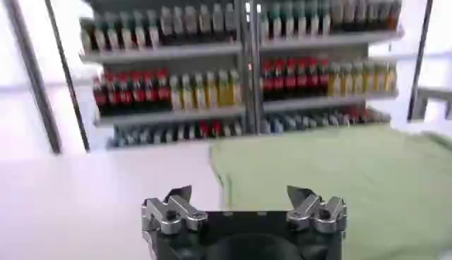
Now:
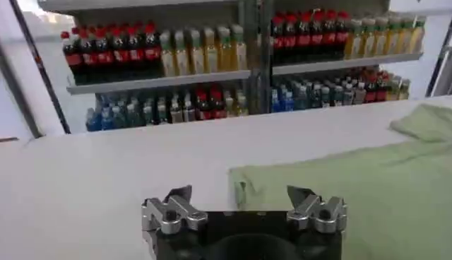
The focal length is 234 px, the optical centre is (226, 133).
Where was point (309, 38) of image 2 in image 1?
[295, 81]
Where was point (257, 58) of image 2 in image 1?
[250, 97]
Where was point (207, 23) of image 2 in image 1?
[210, 69]
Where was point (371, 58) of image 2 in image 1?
[352, 96]
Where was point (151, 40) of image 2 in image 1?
[163, 83]
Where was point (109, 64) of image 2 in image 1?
[128, 102]
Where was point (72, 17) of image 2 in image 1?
[103, 67]
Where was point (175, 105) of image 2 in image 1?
[180, 135]
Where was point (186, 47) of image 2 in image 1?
[191, 88]
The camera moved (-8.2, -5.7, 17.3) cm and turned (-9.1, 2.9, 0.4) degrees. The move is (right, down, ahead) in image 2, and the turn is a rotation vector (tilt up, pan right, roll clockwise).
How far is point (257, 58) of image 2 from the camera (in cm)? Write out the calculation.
Same point in image 1: (250, 97)
Lens distortion: small
Corrected for the turn = (250, 97) rotated by (9.1, -2.9, -0.4) degrees = (238, 58)
Parallax in x = 238 - 257 = -19 px
Pixels from centre = 238 - 226 = 12 px
Depth = (focal length * move right - pixels from centre * move ahead) / parallax = (234 * (-8.2) - 12 * 17.3) / (-19) = (-1918.8 - 207.6) / (-19) = -2126.4 / (-19) = 111.9 cm
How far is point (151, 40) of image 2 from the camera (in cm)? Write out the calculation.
Same point in image 1: (163, 83)
Lens distortion: small
Corrected for the turn = (163, 83) rotated by (9.1, -2.9, -0.4) degrees = (146, 42)
Parallax in x = 146 - 151 = -5 px, too small to triangulate
Depth ~ 109.1 cm
